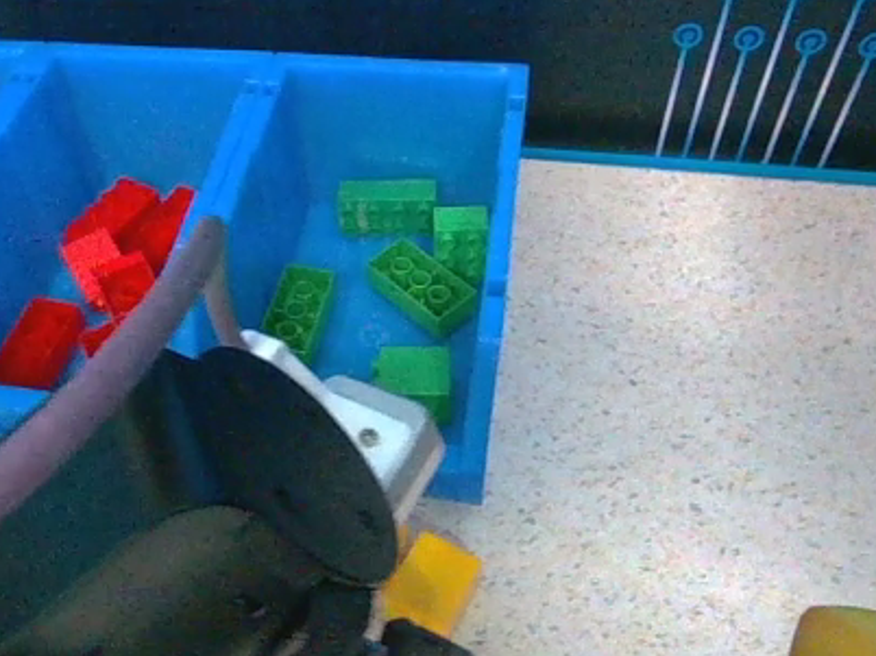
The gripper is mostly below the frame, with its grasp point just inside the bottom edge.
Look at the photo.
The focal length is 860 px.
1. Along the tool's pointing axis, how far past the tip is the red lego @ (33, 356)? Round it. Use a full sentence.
For the fingertips to be even with the red lego @ (33, 356), the arm must advance 37 cm.
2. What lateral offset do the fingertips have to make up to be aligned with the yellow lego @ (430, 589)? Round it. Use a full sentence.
The lateral shift required before the jaws line up with the yellow lego @ (430, 589) is 3 cm to the right.
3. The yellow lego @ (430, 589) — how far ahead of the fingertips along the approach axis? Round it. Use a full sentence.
The forward offset of the yellow lego @ (430, 589) from the gripper's fingertips along the gripper's pointing direction is 23 cm.
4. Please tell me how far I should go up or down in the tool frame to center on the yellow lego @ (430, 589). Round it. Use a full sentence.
The up/down move of the end effector in its own frame that lines it up with the yellow lego @ (430, 589) is 20 cm down.
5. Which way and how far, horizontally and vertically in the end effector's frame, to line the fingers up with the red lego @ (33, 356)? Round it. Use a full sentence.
The alignment correction needed for the red lego @ (33, 356) in gripper coordinates is 19 cm to the left and 16 cm down.
